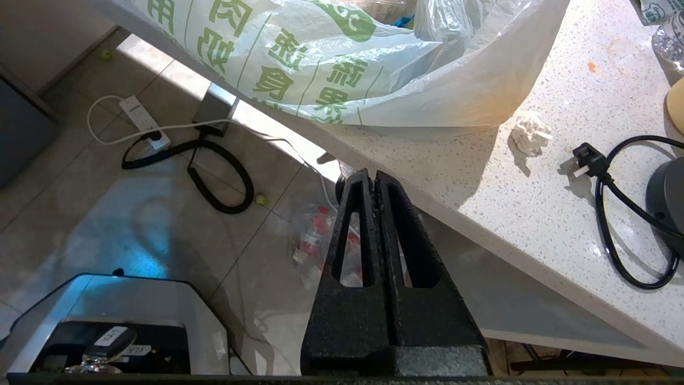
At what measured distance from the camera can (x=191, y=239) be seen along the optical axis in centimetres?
106.2

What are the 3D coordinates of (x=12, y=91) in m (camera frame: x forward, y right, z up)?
(0.849, -0.834, 0.256)

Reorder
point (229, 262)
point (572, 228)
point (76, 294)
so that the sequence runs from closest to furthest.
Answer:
point (572, 228), point (76, 294), point (229, 262)

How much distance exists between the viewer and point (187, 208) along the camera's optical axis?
108.3 cm

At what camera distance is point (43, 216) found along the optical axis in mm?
988

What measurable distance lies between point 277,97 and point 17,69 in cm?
107.8

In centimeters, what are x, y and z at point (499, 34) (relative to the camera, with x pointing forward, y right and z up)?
(23.8, 10.7, 11.1)

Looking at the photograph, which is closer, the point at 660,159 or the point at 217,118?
the point at 660,159

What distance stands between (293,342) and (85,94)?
1045 mm

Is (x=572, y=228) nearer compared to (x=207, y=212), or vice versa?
(x=572, y=228)

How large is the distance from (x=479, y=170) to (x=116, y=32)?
4.370 ft

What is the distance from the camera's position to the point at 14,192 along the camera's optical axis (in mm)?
993

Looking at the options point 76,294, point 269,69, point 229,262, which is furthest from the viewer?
point 229,262

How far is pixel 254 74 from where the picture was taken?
0.243m

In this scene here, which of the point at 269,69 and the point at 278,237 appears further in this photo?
the point at 278,237

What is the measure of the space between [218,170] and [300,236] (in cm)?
35.1

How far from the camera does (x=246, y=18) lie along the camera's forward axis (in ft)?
0.760

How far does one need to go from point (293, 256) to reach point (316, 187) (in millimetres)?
252

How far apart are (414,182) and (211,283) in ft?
2.936

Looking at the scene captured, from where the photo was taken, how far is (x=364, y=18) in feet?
0.910

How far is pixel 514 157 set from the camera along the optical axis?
1.244 ft

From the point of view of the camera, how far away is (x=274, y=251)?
1116 mm

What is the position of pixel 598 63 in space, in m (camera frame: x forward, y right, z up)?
(0.448, 0.330, 0.170)
